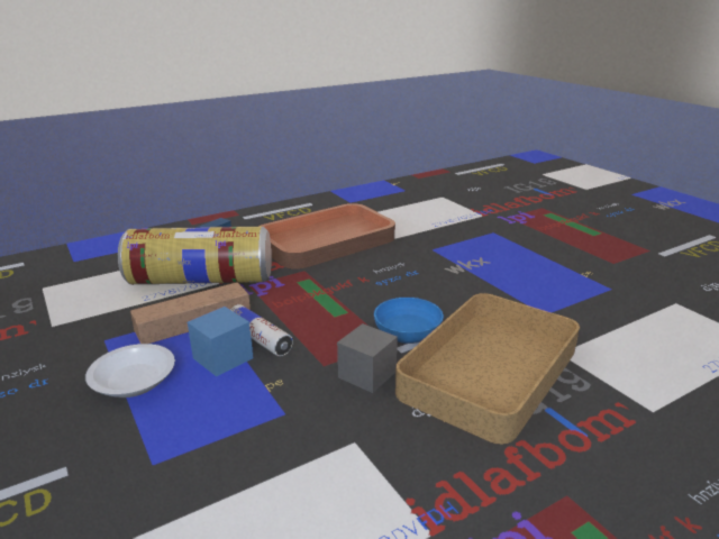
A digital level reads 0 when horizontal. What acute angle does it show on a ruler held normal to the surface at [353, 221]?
Approx. 90 deg.

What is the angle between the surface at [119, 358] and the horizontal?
Approx. 47 deg.

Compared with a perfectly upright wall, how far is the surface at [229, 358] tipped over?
Approx. 0 deg.

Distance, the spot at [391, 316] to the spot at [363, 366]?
Approx. 0.096 m.

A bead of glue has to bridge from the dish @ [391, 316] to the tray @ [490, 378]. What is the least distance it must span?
Approx. 0.005 m.

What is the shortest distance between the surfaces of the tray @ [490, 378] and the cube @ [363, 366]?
Approx. 0.011 m.

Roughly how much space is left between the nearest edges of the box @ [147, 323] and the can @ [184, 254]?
Approx. 0.019 m.

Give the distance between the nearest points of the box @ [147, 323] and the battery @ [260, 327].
Approx. 0.007 m.

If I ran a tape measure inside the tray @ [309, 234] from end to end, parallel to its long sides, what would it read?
Approx. 0.131 m.

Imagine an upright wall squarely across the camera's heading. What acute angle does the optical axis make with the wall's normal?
Approx. 27 deg.

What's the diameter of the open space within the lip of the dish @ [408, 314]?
Approx. 0.053 m.

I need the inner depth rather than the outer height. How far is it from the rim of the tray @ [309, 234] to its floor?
Approx. 0.013 m.

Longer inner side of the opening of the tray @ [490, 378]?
Approx. 0.134 m.

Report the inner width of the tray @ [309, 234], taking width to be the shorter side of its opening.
Approx. 0.080 m.

